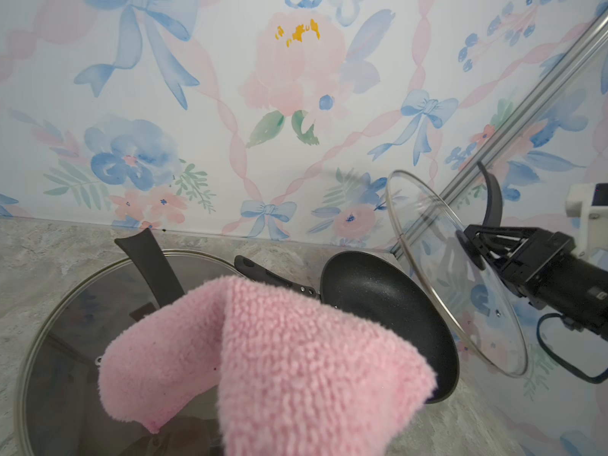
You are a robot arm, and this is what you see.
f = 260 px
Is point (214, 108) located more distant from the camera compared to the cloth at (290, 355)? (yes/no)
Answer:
yes
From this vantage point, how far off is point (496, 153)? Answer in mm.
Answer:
roughly 727 mm
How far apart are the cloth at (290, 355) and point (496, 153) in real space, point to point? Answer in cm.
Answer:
roughly 86.0 cm
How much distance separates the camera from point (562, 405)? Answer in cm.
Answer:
roughly 59.1 cm
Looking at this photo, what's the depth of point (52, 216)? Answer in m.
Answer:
roughly 0.444 m
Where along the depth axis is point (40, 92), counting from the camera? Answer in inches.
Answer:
roughly 13.1 in
